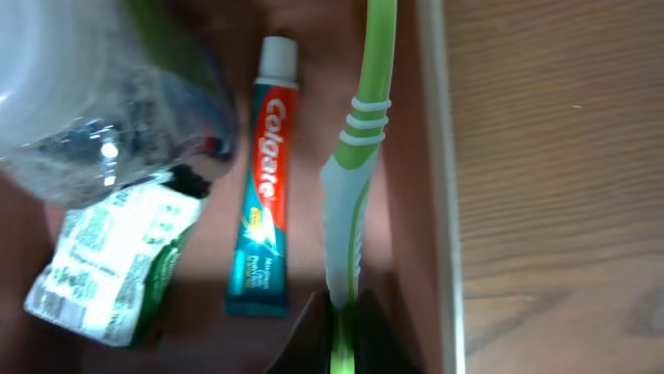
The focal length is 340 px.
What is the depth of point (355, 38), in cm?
17.8
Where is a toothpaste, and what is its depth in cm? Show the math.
Location: (256, 297)
Endpoints: (255, 315), (269, 38)
Apparent span = sqrt((269 - 255)^2 + (315 - 38)^2) = 277 px
True span ≈ 14.7 cm
Distance from the camera = focal length * true span / apparent span = 340 * 14.7 / 277 = 18.0 cm
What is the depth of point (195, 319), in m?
0.19
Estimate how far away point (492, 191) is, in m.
0.20
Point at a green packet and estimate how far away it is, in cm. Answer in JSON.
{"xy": [98, 290], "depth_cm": 15.4}
